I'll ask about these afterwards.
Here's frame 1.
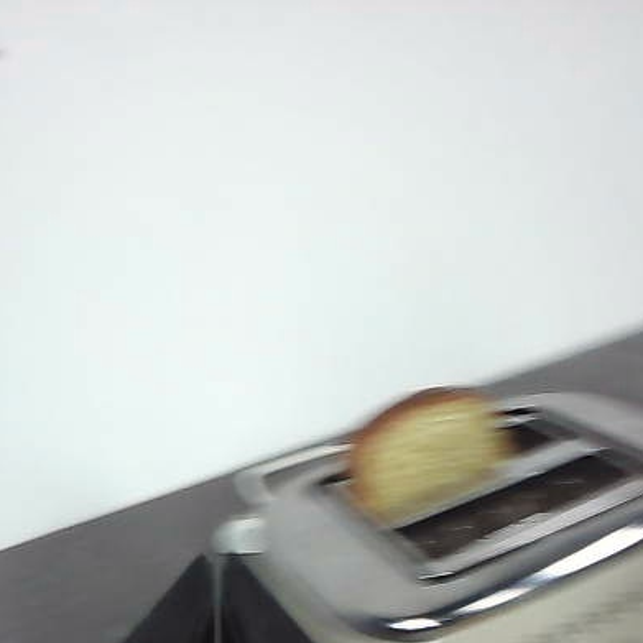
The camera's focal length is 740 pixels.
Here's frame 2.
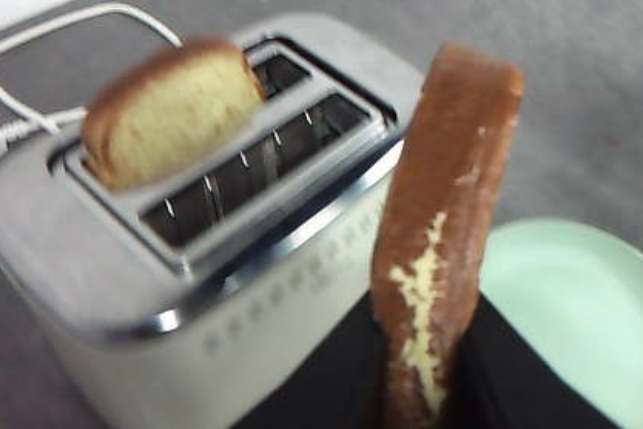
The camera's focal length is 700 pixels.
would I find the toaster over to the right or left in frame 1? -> right
